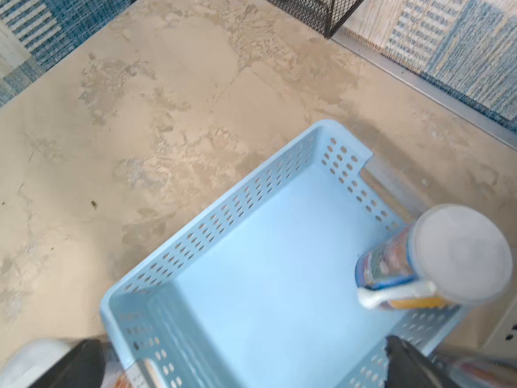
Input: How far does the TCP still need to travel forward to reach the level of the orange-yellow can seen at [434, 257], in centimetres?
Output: 10.7 centimetres more.
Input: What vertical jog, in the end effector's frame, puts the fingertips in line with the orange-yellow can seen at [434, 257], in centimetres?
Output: Move the gripper 4.5 centimetres down.
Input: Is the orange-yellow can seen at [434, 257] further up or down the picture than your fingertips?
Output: The orange-yellow can seen at [434, 257] is further up in the picture.
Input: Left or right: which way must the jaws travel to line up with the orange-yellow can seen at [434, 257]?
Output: That's right.
